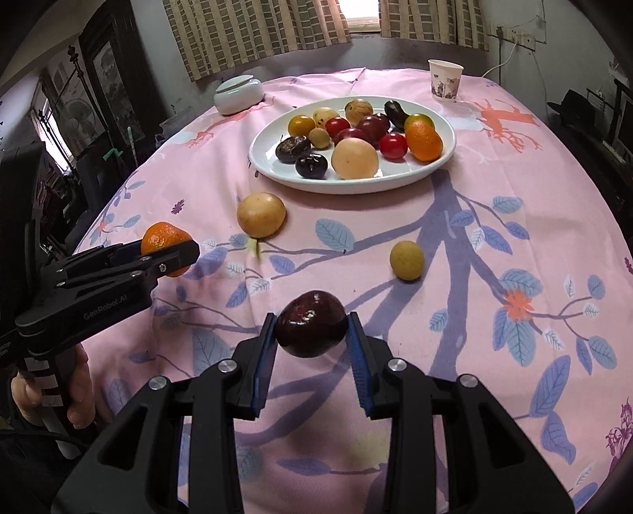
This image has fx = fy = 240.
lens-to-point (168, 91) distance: 45.6 inches.
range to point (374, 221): 8.2 inches.
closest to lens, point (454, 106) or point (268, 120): Point (454, 106).
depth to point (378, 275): 6.9 inches.
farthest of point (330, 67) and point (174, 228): Point (330, 67).
